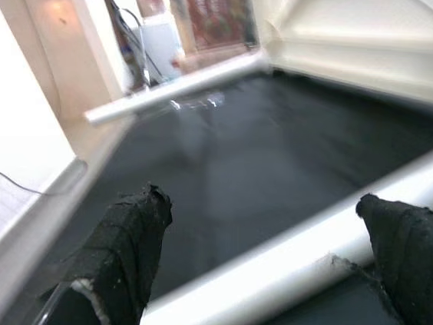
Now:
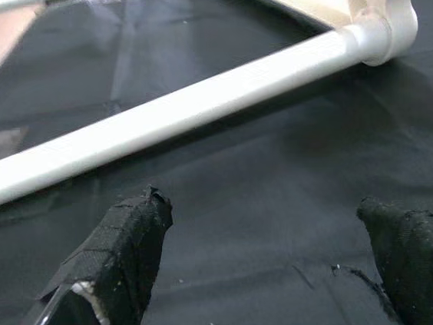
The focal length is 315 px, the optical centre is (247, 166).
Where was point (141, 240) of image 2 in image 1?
on the gripper
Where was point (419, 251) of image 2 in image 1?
on the gripper
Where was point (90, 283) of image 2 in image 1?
on the gripper
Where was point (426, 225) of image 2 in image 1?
on the gripper
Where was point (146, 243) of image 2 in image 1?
on the gripper
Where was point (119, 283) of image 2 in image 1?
on the gripper
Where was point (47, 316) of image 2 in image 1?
on the gripper
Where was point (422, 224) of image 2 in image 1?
on the gripper
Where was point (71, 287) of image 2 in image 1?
on the gripper
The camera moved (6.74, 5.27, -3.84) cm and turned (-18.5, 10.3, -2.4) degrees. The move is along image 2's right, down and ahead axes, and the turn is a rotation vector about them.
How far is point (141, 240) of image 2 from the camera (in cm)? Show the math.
Match in image 1: it moves with the camera, so can't triangulate
Depth: about 8.0 cm
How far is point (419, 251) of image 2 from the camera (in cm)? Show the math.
Match in image 1: it moves with the camera, so can't triangulate
Depth: about 7.5 cm
